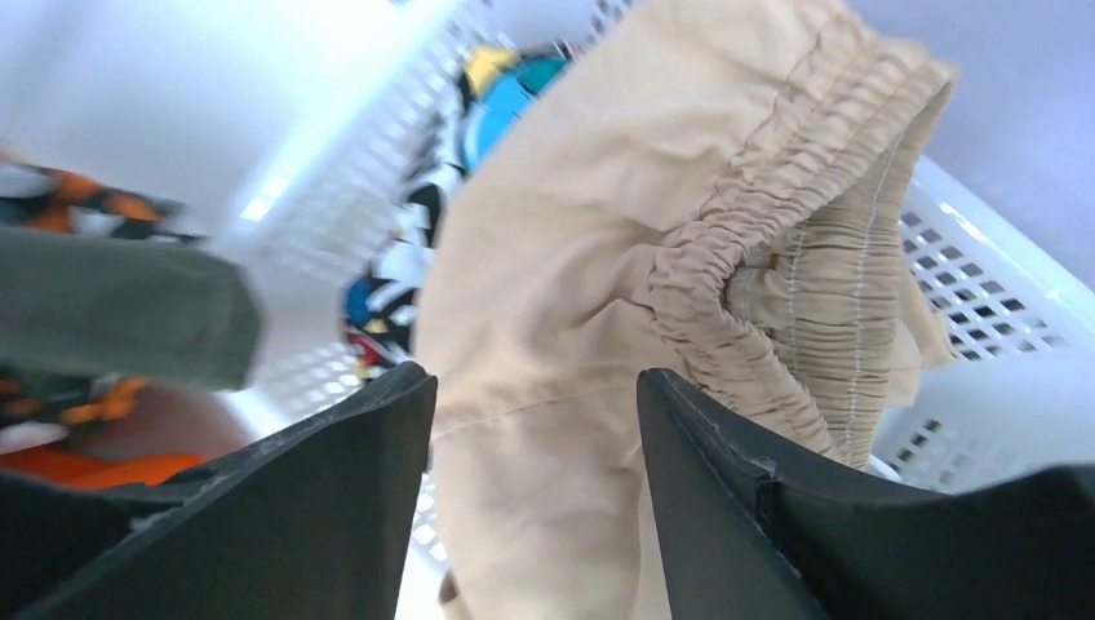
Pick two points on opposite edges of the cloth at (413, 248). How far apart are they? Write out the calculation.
True span ~ 16.5 cm
Edges: (355, 357), (521, 51)
Span in the image = sqrt((521 - 355)**2 + (357 - 51)**2) = 348 px
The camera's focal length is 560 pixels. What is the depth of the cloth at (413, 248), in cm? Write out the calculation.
Depth = focal length * true span / span in the image = 560 * 16.5 / 348 = 26.6 cm
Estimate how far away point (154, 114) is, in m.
0.380
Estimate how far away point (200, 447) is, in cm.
36.3
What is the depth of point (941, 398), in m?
0.311
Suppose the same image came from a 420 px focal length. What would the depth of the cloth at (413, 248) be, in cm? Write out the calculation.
Depth = focal length * true span / span in the image = 420 * 16.5 / 348 = 19.9 cm
